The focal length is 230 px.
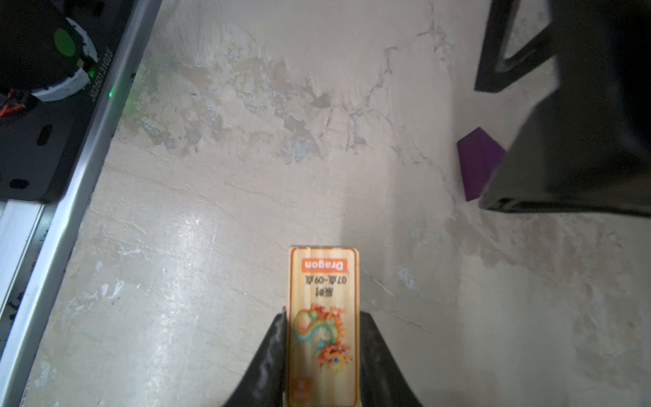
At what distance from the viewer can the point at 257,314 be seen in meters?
0.166

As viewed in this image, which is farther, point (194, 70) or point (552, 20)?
point (194, 70)

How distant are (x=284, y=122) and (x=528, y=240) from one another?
250 millimetres

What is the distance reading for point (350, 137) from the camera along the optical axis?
211mm

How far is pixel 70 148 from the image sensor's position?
0.168 meters

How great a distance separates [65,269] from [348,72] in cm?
26.8

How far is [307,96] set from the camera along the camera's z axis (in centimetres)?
21.4

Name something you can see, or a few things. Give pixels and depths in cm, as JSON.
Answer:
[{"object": "block", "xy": [323, 299], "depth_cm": 8.7}]

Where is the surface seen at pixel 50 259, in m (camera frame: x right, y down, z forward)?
(-0.185, 0.038, 0.155)

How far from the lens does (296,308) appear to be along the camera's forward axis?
0.086m

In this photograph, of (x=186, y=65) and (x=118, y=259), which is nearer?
(x=118, y=259)

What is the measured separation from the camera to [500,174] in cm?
8.9

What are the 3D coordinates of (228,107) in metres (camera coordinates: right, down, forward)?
(-0.081, -0.076, 0.199)

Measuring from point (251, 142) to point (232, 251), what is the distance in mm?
86

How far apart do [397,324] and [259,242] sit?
124mm

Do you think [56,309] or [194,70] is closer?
[56,309]

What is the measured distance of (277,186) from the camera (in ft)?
0.624

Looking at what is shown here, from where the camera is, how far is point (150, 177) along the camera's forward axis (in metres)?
0.176
